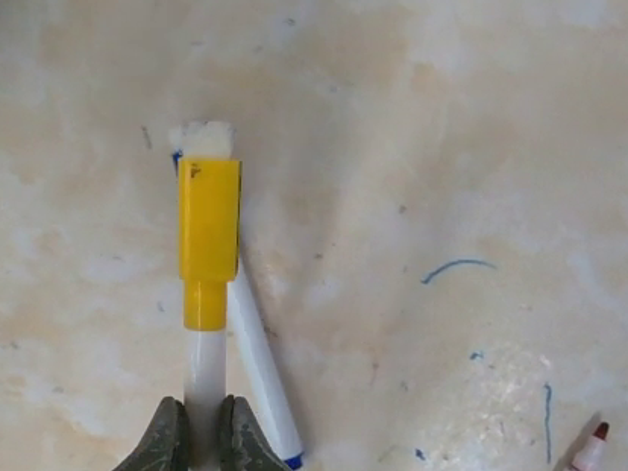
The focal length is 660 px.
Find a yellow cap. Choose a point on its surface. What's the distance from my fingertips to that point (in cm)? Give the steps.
Where the fingertips would meet: at (210, 414), depth: about 14.9 cm
Yellow cap: at (207, 175), depth: about 12.5 cm
Forward = object depth - fingertip depth = 12.5 - 14.9 = -2.4 cm
Right of the fingertips: about 0.0 cm
Down from the fingertips: about -4.9 cm
Distance = sqrt(forward^2 + right^2 + down^2) = sqrt((-2.4)^2 + 0.0^2 + (-4.9)^2) = 5.5 cm
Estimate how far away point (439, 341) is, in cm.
20.0
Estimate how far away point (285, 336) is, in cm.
21.0
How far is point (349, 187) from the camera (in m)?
0.20
